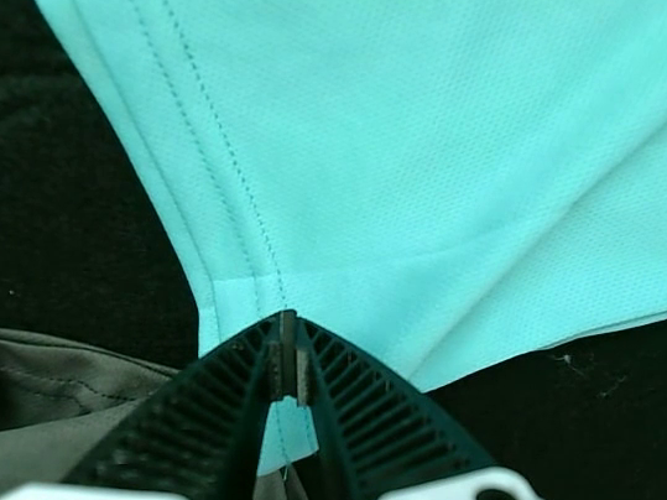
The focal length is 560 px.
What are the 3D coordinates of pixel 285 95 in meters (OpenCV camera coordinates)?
(-0.012, -0.038, 0.140)

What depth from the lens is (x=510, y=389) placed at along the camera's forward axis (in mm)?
182

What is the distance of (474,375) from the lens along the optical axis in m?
0.182

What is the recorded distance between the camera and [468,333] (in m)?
0.167

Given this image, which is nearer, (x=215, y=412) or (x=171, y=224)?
(x=215, y=412)

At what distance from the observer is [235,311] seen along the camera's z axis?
0.506 ft

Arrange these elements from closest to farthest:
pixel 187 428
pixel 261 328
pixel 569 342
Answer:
pixel 187 428 → pixel 261 328 → pixel 569 342

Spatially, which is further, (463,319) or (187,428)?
(463,319)

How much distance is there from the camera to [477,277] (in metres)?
0.154

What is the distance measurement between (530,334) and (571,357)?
2.4 cm

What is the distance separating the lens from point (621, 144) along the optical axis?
0.148 m

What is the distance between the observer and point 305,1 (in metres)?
0.131

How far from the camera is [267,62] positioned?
13.6 cm

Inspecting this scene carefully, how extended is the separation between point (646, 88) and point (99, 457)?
0.149 m

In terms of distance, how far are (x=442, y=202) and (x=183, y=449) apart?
0.301ft

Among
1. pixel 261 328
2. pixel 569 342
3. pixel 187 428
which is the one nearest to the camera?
pixel 187 428

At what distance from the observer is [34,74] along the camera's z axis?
14.0 centimetres

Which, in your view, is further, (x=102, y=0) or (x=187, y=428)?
(x=102, y=0)

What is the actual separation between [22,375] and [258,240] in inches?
3.21

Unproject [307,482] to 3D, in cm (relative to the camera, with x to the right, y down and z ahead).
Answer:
(-0.9, 7.7, 18.9)

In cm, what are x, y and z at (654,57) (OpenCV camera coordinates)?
(8.2, -4.9, 14.3)

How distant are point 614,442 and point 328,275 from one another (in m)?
0.114

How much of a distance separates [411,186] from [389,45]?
0.118ft
